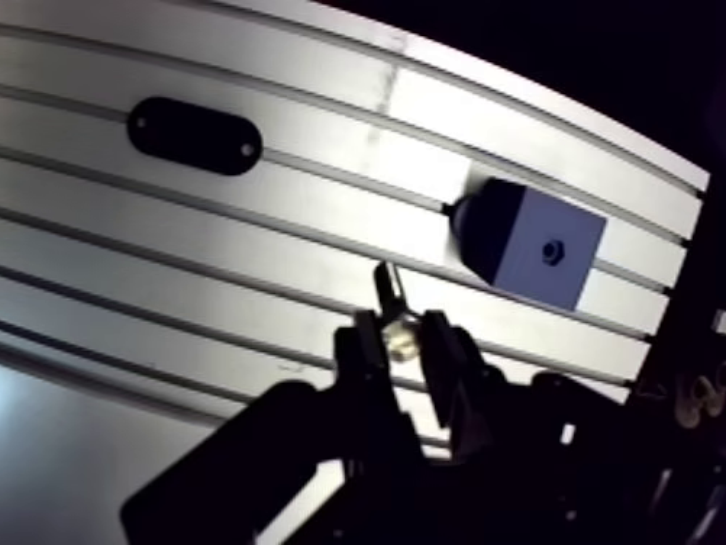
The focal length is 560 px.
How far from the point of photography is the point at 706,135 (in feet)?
3.14

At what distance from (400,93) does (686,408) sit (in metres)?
1.77

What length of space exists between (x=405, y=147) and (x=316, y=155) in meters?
0.07

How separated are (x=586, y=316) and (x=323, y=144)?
283 mm

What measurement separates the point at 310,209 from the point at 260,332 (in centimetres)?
10.7

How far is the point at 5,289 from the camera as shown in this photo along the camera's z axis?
39.9 cm

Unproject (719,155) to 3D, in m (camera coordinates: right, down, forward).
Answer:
(0.753, -0.241, 0.973)

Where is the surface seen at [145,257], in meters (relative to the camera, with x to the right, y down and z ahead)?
(-0.170, -0.012, 0.415)

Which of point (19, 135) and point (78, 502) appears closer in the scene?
point (19, 135)

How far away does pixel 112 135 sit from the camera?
384 mm

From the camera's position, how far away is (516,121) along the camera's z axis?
1.398ft

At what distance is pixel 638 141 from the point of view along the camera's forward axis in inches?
17.53

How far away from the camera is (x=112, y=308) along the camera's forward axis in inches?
16.53

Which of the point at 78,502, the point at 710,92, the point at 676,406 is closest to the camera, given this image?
the point at 78,502

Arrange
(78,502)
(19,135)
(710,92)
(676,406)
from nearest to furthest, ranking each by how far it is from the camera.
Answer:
(19,135) < (78,502) < (710,92) < (676,406)

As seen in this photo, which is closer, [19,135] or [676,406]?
[19,135]

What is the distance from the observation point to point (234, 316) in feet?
1.42

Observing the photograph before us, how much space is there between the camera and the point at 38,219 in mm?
394

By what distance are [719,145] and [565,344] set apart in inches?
31.90

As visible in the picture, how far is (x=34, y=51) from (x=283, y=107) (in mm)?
208

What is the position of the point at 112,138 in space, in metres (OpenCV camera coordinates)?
(-0.189, -0.104, 0.385)

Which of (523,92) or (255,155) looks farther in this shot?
(523,92)

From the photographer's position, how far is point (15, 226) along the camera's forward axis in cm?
38.8
